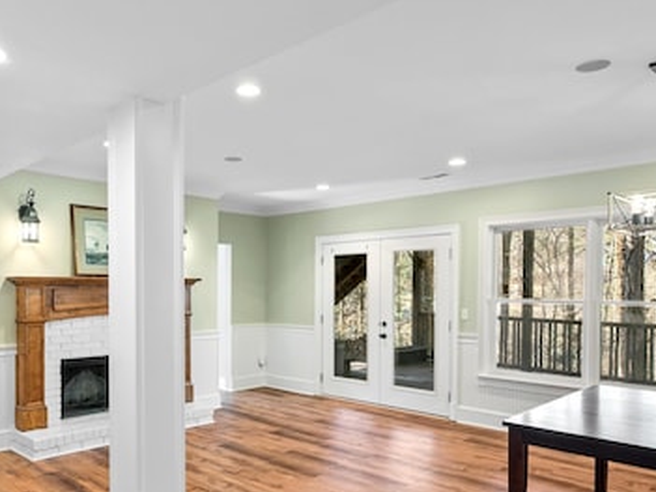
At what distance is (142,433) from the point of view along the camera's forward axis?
2379 mm

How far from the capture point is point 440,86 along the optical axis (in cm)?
319

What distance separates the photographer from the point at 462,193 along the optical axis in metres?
6.11

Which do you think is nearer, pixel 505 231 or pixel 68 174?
pixel 68 174

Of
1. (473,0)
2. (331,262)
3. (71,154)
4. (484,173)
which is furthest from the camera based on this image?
(331,262)

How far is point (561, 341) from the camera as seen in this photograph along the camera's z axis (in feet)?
18.1

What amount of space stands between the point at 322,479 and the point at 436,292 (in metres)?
2.74

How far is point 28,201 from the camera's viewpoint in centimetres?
471

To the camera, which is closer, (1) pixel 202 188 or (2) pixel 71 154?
(2) pixel 71 154

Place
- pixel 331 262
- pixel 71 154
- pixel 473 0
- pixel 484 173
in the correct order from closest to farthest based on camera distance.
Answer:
1. pixel 473 0
2. pixel 71 154
3. pixel 484 173
4. pixel 331 262

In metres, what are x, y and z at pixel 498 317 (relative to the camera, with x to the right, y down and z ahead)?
(1.63, 0.71, 5.89)

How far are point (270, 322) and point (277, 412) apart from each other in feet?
5.73

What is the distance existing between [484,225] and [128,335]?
4.26 m

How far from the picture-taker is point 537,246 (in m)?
5.71

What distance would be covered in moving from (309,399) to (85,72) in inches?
219

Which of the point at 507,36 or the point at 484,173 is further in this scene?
the point at 484,173

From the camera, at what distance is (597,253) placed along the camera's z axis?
5303 millimetres

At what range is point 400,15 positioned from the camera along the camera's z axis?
7.72 ft

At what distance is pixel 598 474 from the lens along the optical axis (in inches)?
154

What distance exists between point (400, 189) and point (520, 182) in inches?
49.7

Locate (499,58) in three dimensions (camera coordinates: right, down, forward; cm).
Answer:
(77, -85, 284)

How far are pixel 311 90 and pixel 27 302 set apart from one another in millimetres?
3109

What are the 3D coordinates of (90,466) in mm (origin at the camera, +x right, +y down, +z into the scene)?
(-1855, 1724, 4224)
